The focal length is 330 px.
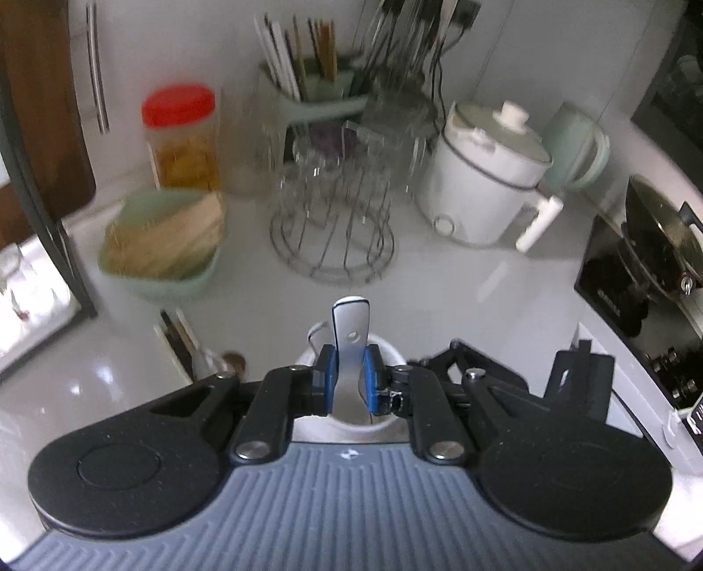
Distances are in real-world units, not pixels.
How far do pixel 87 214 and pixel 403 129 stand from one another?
1.601 feet

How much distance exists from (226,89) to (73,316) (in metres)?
0.343

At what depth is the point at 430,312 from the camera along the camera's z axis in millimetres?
414

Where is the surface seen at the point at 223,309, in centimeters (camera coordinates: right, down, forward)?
(-14.2, 3.6, 34.7)

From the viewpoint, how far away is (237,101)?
370mm

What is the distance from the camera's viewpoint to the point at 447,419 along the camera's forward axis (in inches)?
2.85

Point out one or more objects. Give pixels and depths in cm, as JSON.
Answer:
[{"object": "white rice cooker", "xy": [483, 180], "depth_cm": 41.3}]

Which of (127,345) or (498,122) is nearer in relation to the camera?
(127,345)

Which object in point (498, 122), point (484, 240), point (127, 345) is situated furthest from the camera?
point (484, 240)

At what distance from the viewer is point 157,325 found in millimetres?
312

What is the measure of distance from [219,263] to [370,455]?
1.198ft

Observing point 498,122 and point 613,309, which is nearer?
point 498,122

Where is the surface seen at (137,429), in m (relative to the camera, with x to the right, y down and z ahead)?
(-0.049, 0.036, 0.058)

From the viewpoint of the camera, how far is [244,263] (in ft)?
1.284

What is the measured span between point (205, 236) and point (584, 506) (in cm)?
34.3

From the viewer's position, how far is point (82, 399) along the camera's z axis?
0.773 feet

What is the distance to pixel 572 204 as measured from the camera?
29.98 inches

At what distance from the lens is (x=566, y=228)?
0.660 m
